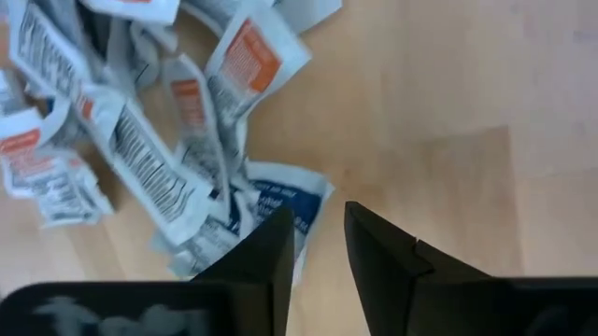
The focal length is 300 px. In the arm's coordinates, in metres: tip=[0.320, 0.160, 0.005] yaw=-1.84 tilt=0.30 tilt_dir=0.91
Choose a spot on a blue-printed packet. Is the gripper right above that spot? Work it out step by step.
Blue-printed packet: pixel (279, 198)
Where the gripper would land: (332, 205)
Gap right in the picture ~ -0.019 m
Gap up in the picture ~ 0.003 m
Picture right, in the arm's axes = (cos(yaw), sin(yaw)) = (cos(-1.84), sin(-1.84)) = (-0.266, -0.964)
Picture up, in the arm's axes = (-sin(yaw), cos(yaw)) = (0.964, -0.266)
Move = gap right * picture right + gap up * picture up = -0.019 * (-0.266, -0.964) + 0.003 * (0.964, -0.266) = (0.008, 0.018) m
Goal = tip + move = (0.320, 0.160) + (0.008, 0.018) = (0.328, 0.178) m
Length of the move = sqrt(0.008**2 + 0.018**2) = 0.01970 m
Lined up (within 0.02 m)? 0.01970 < 0.02, so yes
